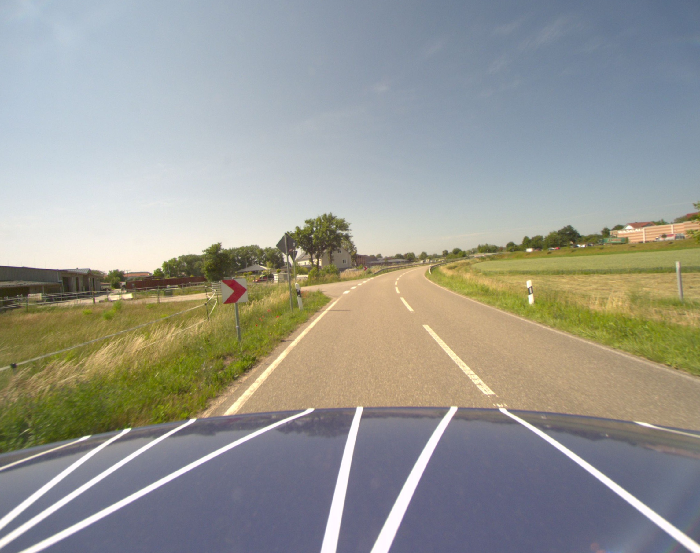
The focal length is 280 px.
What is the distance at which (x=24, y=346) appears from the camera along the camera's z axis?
486 inches

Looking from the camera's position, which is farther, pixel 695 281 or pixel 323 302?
pixel 695 281

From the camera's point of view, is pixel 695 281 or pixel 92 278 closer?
pixel 695 281

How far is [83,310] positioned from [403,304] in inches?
980

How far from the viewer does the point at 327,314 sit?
9.62 metres

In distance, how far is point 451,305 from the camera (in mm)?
11021

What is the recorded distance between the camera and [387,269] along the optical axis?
51084 mm

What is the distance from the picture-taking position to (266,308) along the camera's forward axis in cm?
1029

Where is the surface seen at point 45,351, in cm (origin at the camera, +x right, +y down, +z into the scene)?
(-1161, 283, 1125)

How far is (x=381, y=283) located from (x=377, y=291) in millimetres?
6007

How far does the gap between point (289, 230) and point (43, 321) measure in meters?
52.1

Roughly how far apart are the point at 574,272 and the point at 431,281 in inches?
747

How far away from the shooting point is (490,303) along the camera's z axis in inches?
416

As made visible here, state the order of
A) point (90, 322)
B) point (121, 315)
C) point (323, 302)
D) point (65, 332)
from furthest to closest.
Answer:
point (121, 315), point (90, 322), point (65, 332), point (323, 302)

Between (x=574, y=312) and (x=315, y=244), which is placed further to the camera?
(x=315, y=244)

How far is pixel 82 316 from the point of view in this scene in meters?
20.1

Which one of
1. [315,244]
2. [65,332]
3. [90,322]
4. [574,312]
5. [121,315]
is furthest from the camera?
[315,244]

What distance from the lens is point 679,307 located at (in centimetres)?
1097

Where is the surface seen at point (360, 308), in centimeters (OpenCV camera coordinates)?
(44, 122, 1075)

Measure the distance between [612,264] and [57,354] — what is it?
4620 centimetres

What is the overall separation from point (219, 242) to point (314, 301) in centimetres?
4835

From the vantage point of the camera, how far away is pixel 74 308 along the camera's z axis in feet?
79.6

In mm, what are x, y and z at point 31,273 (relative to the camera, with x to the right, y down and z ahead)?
(-53019, -585, 48764)
